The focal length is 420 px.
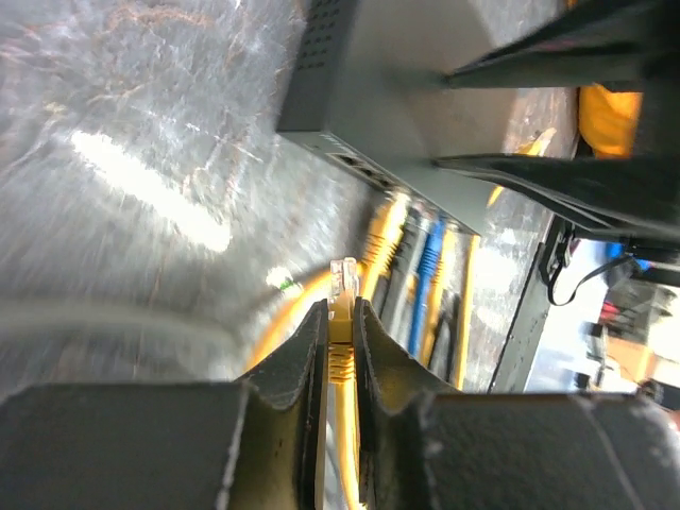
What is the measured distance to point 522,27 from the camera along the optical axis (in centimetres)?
31.9

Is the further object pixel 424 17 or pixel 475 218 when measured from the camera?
pixel 475 218

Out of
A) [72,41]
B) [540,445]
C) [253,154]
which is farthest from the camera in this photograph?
[253,154]

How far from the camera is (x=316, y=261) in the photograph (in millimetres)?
186

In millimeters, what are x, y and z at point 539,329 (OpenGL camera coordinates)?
(242, -92, -519)

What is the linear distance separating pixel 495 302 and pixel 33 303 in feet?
1.168

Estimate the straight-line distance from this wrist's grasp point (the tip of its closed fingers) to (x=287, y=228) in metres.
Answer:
0.042

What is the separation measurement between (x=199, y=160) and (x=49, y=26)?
49 mm

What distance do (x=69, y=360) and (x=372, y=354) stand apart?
0.282 ft

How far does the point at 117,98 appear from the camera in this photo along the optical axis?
113 mm

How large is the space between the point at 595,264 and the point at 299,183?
2.527 feet

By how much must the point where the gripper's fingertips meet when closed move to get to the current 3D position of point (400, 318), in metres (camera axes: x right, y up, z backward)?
(0.032, -0.017, -0.090)

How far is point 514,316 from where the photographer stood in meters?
0.447

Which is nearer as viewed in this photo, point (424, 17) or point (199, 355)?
point (199, 355)

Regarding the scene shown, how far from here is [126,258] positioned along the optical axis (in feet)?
0.401

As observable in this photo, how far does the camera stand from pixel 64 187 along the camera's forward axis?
0.349 ft

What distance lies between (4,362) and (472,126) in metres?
0.219

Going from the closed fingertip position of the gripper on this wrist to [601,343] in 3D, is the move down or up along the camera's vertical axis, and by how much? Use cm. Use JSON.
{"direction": "down", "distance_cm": 16.9}

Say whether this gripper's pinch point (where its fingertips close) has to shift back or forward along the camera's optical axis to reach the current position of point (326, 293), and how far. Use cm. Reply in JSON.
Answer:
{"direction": "forward", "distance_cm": 4.3}

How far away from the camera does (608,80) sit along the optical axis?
0.172 metres

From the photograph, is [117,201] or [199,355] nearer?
[117,201]

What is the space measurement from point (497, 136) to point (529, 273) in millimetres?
252

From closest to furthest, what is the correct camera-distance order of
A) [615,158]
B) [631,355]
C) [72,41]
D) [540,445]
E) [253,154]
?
[540,445], [72,41], [615,158], [253,154], [631,355]

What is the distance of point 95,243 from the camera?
0.115m

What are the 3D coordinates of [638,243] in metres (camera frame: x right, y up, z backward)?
(0.324, 0.014, -0.458)

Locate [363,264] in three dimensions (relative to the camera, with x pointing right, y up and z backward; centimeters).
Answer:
(0.9, -0.4, -20.4)

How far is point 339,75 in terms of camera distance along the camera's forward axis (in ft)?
0.464
